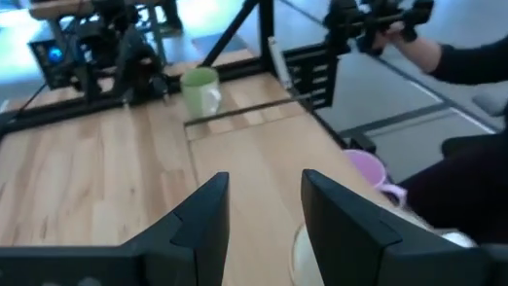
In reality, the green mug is 8.6 cm wide.
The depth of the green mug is 70.1 cm.
